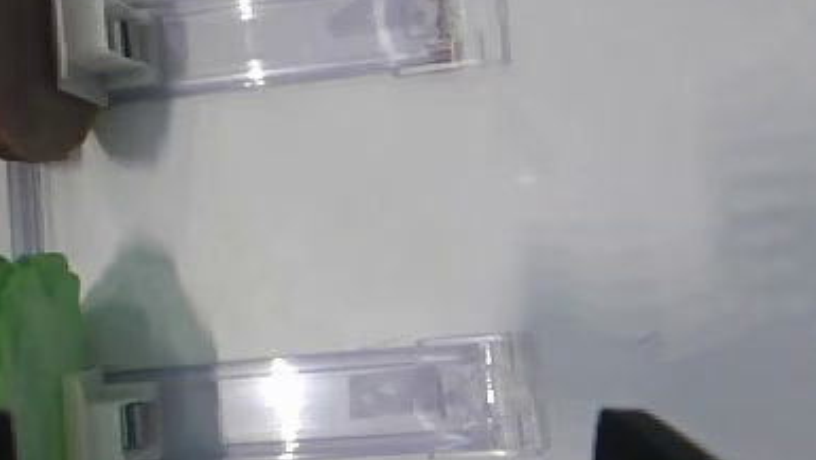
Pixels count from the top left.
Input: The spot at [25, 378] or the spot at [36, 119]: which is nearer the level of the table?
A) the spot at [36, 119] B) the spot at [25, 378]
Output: A
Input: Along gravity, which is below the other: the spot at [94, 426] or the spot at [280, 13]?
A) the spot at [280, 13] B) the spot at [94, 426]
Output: A
